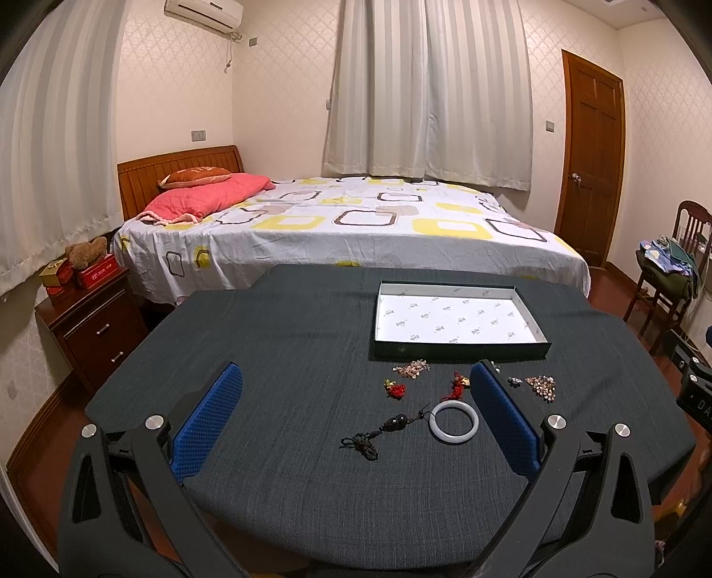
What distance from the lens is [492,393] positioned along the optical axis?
8.8cm

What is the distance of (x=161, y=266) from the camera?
942 millimetres

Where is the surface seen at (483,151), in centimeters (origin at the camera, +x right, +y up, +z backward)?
(96.5, 103.2, -174.4)

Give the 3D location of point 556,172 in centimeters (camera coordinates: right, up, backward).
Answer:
(172.6, 98.9, -174.3)

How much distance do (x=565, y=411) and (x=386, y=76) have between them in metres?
2.185

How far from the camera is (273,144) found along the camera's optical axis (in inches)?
80.66

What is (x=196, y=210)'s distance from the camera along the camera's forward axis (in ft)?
3.633

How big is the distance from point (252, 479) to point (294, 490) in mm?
53

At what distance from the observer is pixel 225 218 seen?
1.072 m

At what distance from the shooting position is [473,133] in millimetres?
1683

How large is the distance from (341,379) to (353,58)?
2.228 metres

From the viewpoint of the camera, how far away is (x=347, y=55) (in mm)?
1550

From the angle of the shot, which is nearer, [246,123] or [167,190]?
[167,190]

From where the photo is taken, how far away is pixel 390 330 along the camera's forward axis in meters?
0.507

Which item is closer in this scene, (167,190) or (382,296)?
(382,296)

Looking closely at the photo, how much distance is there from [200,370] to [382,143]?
1.952 metres

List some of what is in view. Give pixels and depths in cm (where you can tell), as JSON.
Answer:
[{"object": "bed", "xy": [334, 222], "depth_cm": 95.7}, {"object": "nightstand", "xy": [93, 320]}, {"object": "shallow dark box", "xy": [460, 349], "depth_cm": 42.0}, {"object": "white bangle", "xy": [453, 422]}, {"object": "dark-cloth table", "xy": [289, 355], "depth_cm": 45.0}, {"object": "dark corded pendant", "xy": [397, 422], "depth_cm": 32.7}]

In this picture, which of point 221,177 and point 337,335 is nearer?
point 337,335
